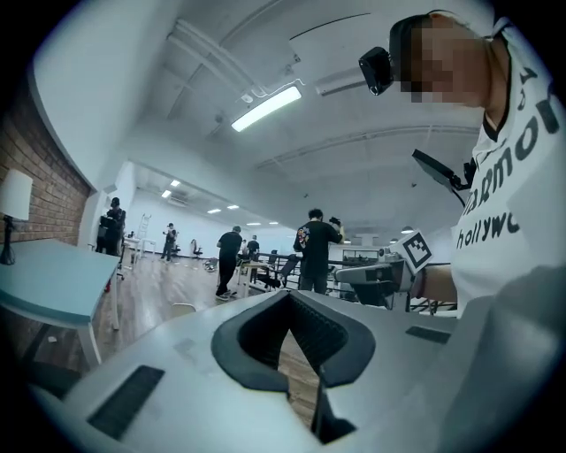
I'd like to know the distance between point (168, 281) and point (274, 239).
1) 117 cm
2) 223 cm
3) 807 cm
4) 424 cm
4) 424 cm
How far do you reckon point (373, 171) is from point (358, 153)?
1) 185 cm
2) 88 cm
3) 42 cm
2) 88 cm
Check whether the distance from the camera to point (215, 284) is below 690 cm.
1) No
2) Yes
2) Yes
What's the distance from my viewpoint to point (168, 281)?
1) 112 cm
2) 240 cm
2) 240 cm
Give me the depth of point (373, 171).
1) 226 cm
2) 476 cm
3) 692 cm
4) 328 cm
4) 328 cm
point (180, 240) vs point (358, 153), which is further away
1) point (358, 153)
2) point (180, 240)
2) point (180, 240)
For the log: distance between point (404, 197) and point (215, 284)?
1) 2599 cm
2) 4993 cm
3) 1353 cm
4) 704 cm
4) 704 cm
